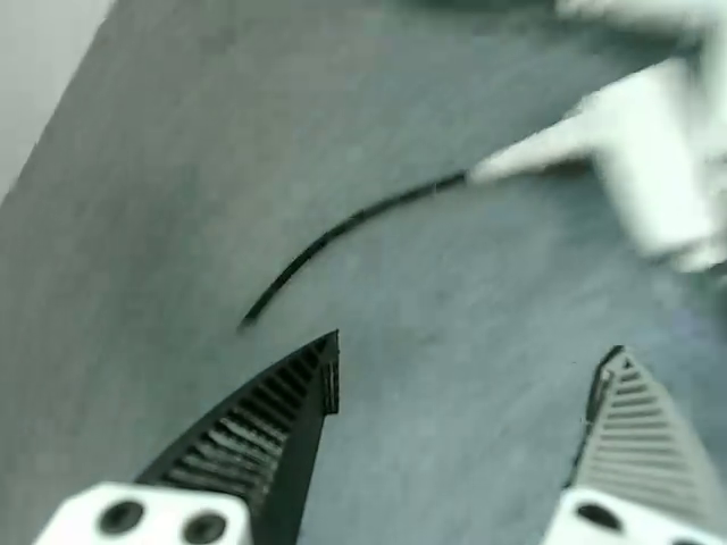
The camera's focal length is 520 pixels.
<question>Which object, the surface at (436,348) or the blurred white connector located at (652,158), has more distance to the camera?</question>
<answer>surface at (436,348)</answer>
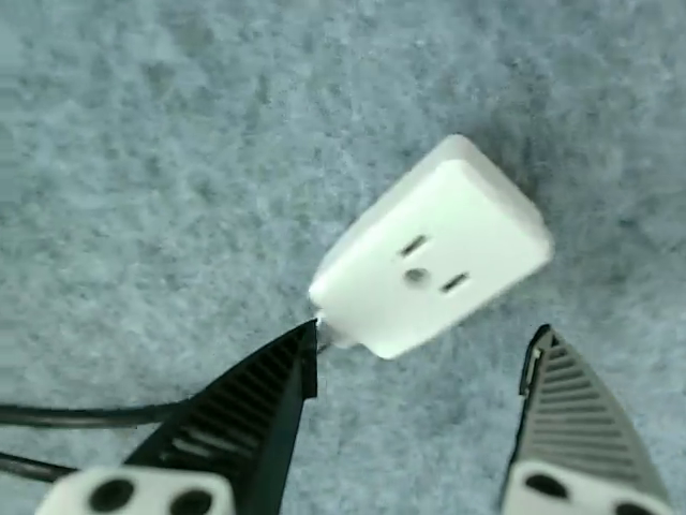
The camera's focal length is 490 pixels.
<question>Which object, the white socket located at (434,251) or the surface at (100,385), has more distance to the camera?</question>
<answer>surface at (100,385)</answer>
